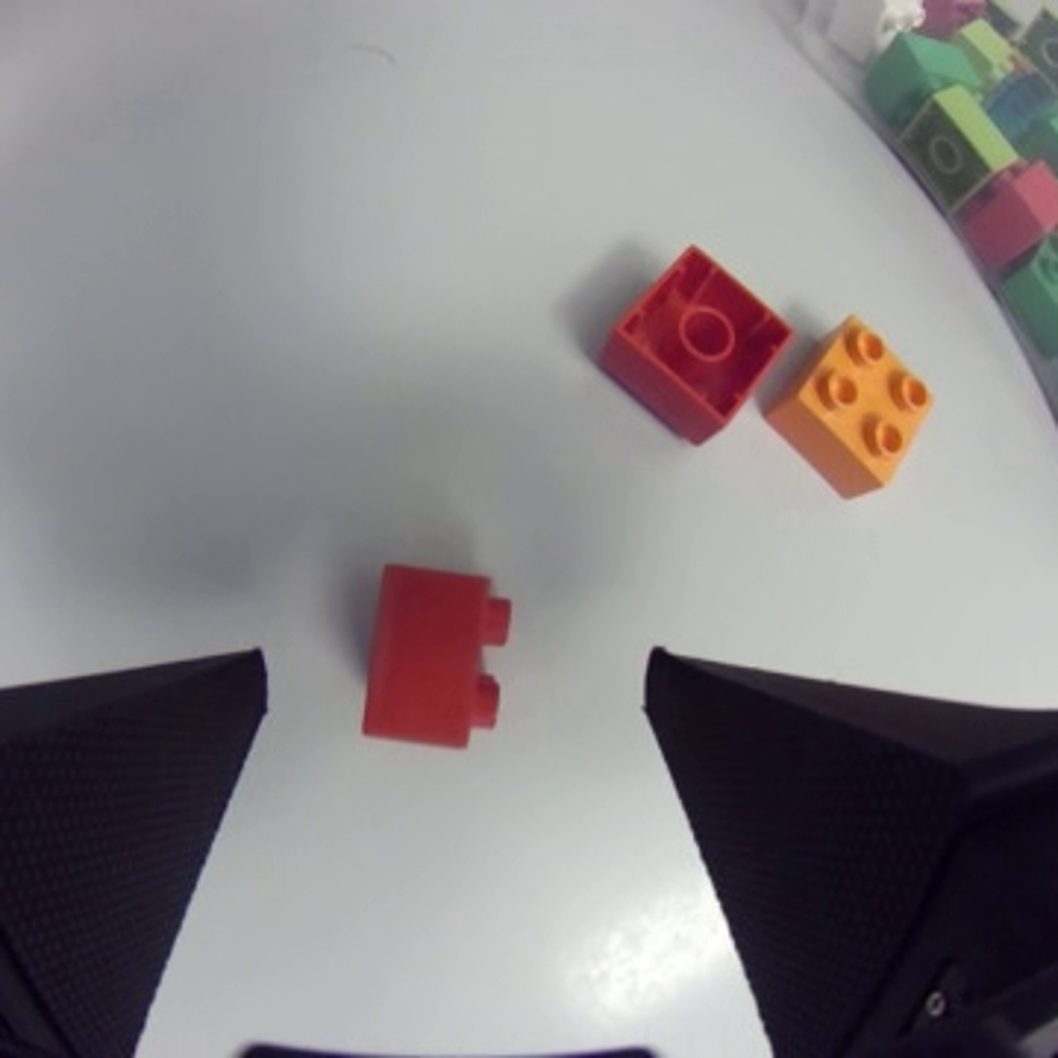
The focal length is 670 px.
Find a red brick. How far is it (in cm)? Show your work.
Pixel: (430, 653)
Edges: (424, 745), (447, 570)
Size in pixels = √((447 - 424)² + (745 - 570)²) = 177 px
True size ≈ 3.2 cm
Depth = focal length · true size / size in pixels = 670 · 3.2 / 177 = 12.1 cm
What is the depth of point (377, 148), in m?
0.169
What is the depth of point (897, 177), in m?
0.172
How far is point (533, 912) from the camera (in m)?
0.134
